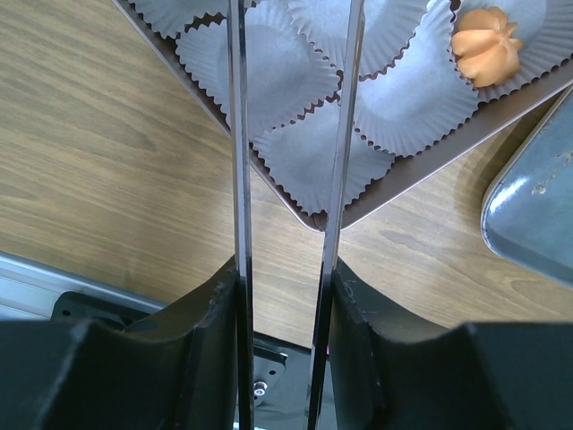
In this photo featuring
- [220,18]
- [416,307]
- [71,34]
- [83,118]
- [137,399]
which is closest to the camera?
[137,399]

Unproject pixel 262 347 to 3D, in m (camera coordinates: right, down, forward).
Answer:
(-0.025, 0.118, 0.319)

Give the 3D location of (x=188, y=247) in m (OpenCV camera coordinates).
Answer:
(-0.076, 0.023, 0.264)

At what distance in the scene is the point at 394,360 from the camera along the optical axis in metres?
0.052

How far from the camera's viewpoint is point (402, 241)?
0.902 ft

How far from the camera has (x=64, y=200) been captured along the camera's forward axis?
0.239 m

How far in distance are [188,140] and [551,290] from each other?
0.334 m

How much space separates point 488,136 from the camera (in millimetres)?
177

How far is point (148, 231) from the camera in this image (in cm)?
25.6

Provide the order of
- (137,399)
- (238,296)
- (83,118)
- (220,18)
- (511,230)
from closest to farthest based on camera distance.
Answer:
(137,399) → (238,296) → (220,18) → (83,118) → (511,230)

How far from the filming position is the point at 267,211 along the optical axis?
25.4 centimetres

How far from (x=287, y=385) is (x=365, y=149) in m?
0.250

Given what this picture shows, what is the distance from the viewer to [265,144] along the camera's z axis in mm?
200

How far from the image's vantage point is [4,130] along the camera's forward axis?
214 millimetres

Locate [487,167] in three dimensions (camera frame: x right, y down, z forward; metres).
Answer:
(0.142, -0.036, 0.249)

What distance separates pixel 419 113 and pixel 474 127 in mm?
36

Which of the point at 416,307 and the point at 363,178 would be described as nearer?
the point at 363,178

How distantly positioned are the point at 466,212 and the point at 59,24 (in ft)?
0.953

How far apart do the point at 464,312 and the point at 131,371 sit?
1.086 ft

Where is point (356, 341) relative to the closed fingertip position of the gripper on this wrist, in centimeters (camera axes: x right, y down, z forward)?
(1.7, 1.0, -7.0)

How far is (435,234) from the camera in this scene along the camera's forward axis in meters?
0.274

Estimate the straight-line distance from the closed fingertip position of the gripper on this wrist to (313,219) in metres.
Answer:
0.061

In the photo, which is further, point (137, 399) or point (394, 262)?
point (394, 262)

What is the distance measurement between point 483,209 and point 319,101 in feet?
0.477

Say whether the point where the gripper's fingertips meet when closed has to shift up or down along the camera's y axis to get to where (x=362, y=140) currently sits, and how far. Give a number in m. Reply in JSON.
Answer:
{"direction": "up", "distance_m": 0.063}

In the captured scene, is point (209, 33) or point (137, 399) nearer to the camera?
point (137, 399)

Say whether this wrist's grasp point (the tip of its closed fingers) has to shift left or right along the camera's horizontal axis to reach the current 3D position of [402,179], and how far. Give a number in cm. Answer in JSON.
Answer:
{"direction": "right", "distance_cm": 6.5}
